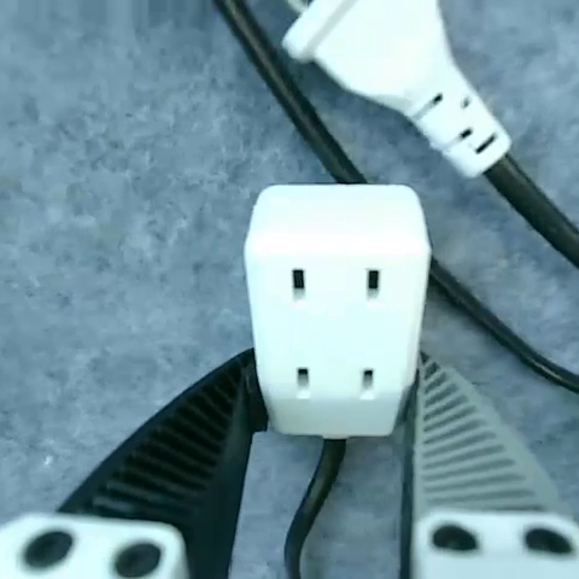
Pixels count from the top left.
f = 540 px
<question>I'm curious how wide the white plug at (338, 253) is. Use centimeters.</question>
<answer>3.1</answer>
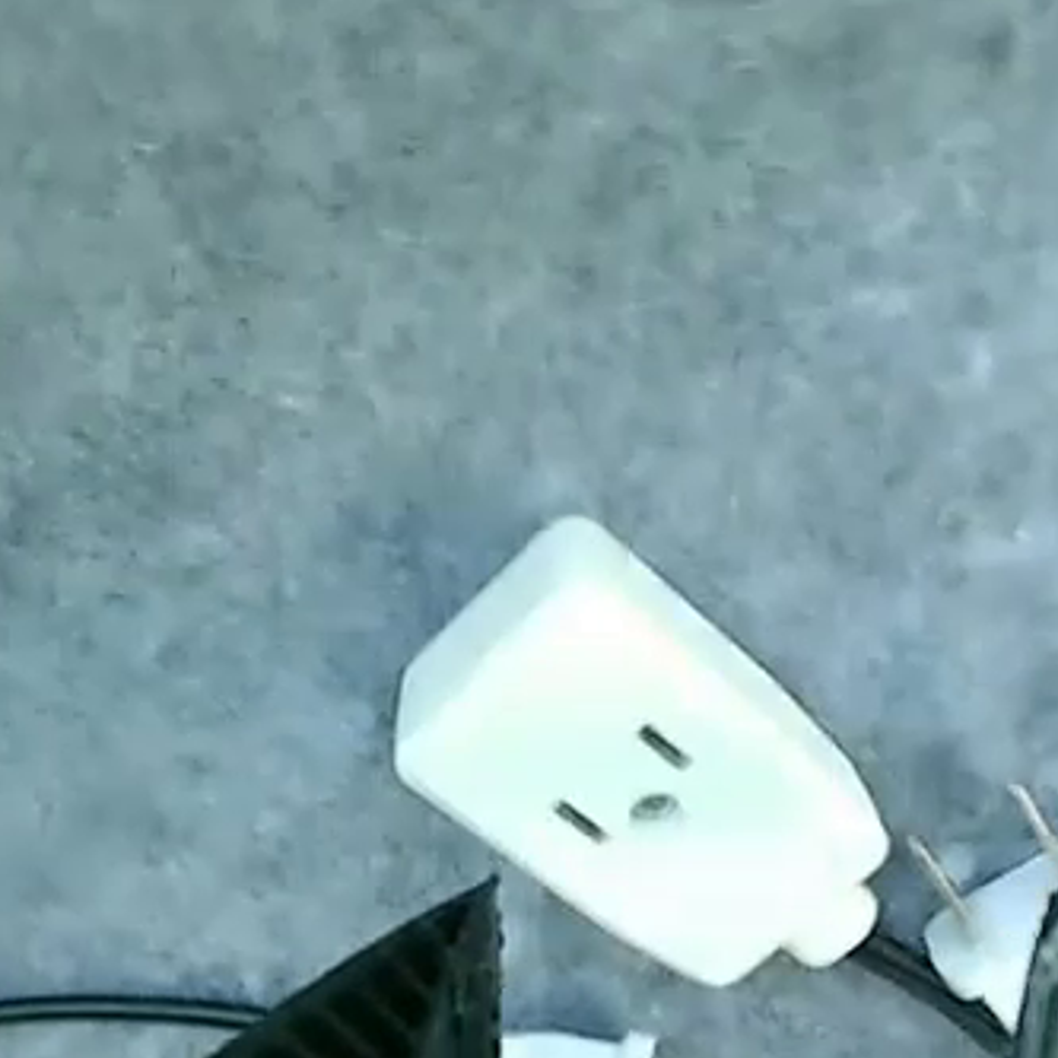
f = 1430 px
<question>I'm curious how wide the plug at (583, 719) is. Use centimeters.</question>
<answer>3.2</answer>
